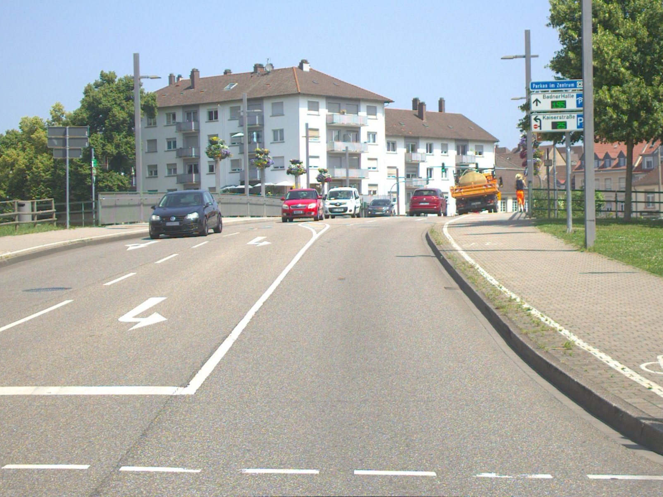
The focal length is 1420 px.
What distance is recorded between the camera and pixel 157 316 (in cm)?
1931

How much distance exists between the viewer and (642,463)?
9194 mm

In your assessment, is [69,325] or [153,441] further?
[69,325]

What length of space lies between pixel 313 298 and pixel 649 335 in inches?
296

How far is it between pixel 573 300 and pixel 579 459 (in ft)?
35.5

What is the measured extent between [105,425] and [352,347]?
223 inches

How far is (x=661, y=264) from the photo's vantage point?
25.2m

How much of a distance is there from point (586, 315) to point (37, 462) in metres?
10.3

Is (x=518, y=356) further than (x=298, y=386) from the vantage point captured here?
Yes

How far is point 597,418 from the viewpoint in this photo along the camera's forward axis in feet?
36.7

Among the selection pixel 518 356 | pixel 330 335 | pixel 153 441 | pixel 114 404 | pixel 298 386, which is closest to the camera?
pixel 153 441

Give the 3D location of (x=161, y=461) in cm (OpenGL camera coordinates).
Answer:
(-109, -136, -912)

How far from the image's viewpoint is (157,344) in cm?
1595

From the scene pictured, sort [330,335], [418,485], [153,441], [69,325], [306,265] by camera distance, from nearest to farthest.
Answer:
1. [418,485]
2. [153,441]
3. [330,335]
4. [69,325]
5. [306,265]

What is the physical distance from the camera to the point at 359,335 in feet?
56.0

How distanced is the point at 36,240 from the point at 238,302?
63.9 ft

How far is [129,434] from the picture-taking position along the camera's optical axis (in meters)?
9.96

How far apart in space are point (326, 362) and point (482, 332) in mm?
3556

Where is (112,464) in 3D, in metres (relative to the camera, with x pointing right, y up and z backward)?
(-1.38, -1.35, -8.98)

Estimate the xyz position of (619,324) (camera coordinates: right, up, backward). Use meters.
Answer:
(3.39, -0.89, -16.68)

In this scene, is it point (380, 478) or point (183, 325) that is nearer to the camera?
point (380, 478)

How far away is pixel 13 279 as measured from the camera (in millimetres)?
27771

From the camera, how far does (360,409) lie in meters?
11.4
